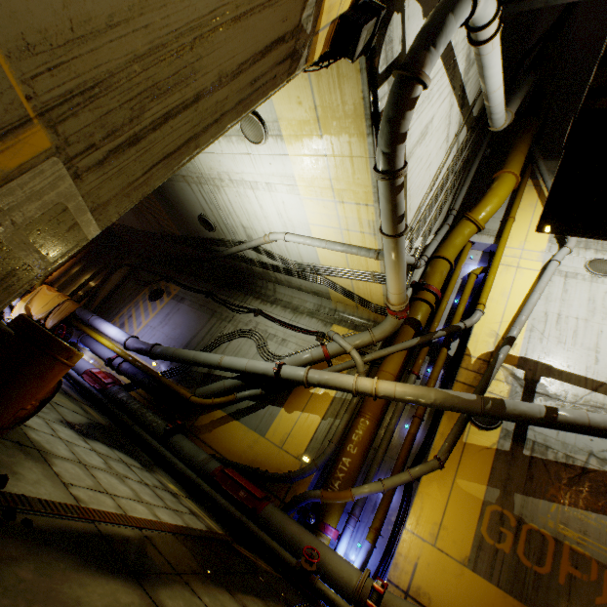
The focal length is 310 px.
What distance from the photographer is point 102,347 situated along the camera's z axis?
1280 centimetres

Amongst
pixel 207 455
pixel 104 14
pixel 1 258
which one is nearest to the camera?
pixel 104 14

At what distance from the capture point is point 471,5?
5029mm

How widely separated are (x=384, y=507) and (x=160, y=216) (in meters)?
13.7

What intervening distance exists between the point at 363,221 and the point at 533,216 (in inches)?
346

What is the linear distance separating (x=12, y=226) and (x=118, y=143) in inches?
33.8

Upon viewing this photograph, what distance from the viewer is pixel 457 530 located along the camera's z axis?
706 centimetres

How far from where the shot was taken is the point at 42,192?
1894 millimetres

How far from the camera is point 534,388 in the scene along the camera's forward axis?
27.7 feet

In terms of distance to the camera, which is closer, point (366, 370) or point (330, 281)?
point (366, 370)

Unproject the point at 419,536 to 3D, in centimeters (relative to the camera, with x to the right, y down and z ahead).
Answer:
(262, 528, 716)

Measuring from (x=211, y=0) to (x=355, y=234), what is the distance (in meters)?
6.62

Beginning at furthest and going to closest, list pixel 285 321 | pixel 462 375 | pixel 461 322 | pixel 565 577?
1. pixel 285 321
2. pixel 461 322
3. pixel 462 375
4. pixel 565 577

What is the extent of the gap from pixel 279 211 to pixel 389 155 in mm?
4320

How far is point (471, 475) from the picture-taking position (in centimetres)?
761

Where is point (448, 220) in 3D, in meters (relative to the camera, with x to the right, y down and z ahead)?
(5.86, -3.38, 12.67)

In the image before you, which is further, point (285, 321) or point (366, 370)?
point (285, 321)

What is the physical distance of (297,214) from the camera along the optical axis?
29.6 ft

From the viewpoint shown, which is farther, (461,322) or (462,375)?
(461,322)

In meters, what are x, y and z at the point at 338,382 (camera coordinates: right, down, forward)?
(0.96, 2.18, 8.69)

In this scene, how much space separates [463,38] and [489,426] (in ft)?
35.0

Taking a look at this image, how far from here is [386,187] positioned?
615 cm

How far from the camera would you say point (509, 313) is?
9982 millimetres
